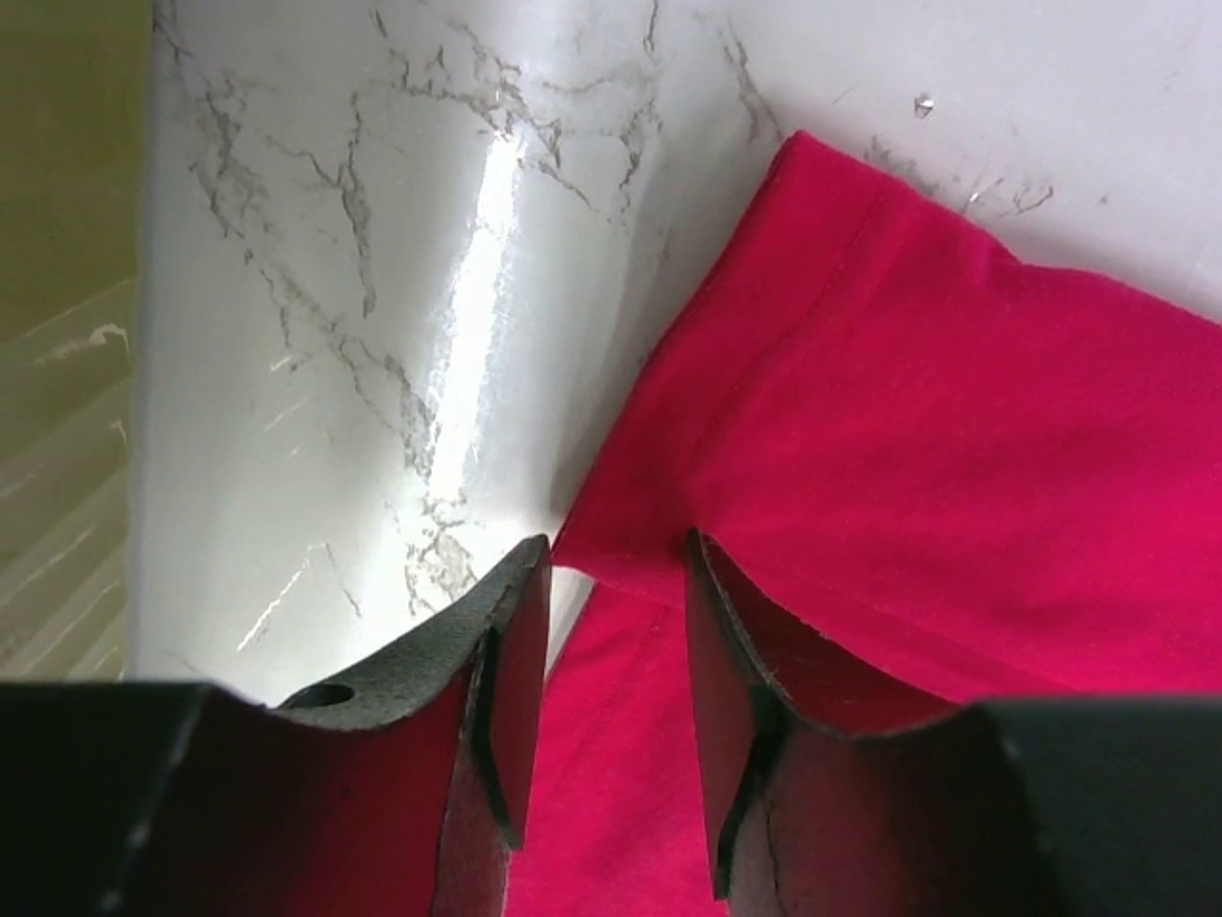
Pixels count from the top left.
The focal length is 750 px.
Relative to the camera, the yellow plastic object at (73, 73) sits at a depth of 9.5 centimeters.
